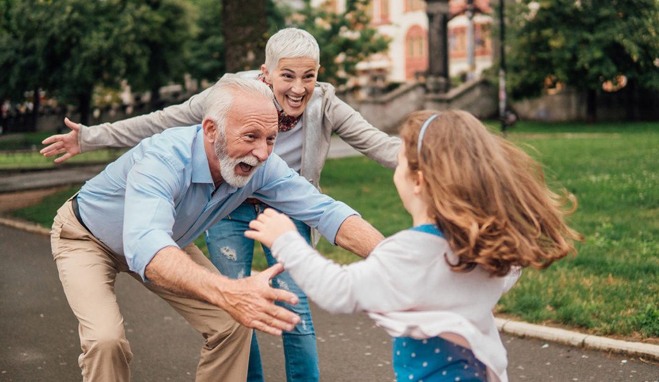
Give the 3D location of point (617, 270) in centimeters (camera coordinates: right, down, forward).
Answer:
(245, 68, 688)

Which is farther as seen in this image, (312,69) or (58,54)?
(58,54)

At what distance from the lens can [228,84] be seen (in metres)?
3.42

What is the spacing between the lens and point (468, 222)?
2.43 metres

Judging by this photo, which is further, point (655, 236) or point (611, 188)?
point (611, 188)

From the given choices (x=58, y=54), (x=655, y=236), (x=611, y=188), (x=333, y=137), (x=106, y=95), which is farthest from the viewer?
(x=106, y=95)

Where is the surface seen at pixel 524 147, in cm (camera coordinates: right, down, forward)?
(83, -19, 344)

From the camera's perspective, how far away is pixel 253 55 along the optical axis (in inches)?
526

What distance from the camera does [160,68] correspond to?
41.5m

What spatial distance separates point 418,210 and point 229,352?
55.8 inches

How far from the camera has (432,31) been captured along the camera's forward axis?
33781 millimetres

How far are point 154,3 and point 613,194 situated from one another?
3319cm

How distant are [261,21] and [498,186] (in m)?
11.5

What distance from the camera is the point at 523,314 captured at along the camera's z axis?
6027 millimetres

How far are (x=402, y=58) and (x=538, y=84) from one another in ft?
131

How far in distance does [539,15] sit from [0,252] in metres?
25.9

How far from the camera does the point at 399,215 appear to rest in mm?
10273

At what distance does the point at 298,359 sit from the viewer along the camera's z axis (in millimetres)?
4199

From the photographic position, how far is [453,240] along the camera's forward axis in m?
2.46

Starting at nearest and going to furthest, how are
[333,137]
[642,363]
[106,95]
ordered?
[642,363] < [333,137] < [106,95]

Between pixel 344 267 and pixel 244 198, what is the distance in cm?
133

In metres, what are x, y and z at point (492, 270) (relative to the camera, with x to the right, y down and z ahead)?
(0.50, 0.24, 2.48)

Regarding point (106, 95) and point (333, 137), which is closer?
point (333, 137)
